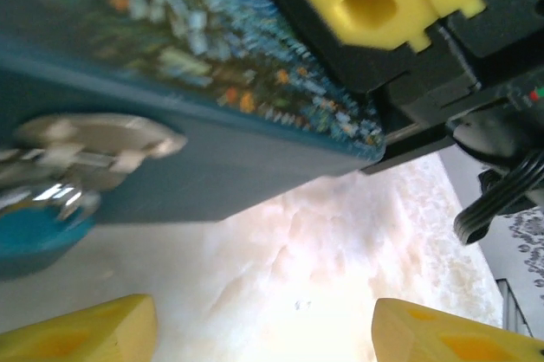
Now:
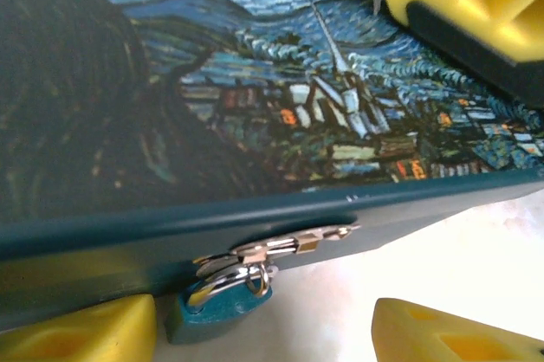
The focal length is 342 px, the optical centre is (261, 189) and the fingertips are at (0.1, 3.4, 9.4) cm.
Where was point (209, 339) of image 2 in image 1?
[5, 278]
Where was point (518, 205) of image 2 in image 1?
[343, 205]
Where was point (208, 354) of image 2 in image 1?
[1, 300]
